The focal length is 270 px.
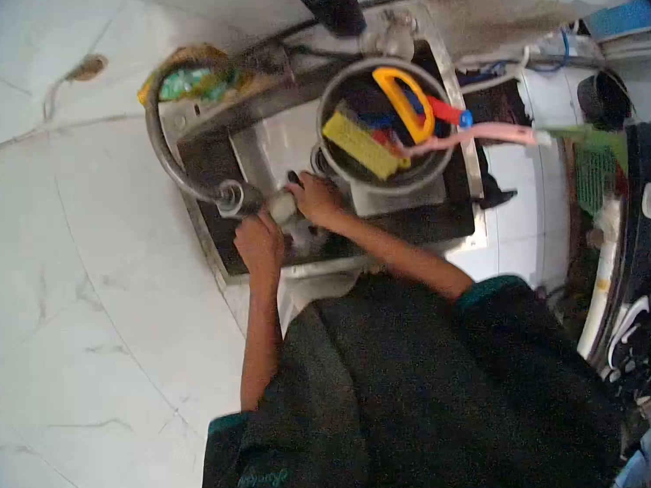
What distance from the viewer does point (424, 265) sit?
1.078 ft

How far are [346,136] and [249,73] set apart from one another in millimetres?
240

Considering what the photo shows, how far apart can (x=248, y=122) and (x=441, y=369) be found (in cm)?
71.1

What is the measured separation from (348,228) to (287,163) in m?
0.360

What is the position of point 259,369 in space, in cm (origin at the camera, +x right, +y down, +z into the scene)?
(-10.0, 19.0, 36.5)

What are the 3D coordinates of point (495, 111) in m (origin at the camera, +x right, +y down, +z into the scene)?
(0.708, -0.554, 0.847)

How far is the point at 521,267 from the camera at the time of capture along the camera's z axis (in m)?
1.130

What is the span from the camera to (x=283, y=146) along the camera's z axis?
25.80 inches

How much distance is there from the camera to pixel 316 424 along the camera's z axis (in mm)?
281

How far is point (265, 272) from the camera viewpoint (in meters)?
0.404

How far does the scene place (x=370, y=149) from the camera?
0.375 m

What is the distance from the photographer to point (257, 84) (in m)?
0.416

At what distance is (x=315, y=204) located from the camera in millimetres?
430

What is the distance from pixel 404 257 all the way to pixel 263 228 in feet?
0.712

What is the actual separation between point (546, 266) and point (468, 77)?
98.8cm

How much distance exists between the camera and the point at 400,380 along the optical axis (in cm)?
28.4

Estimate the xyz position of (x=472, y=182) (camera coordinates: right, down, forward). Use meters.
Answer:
(0.249, -0.104, 0.396)
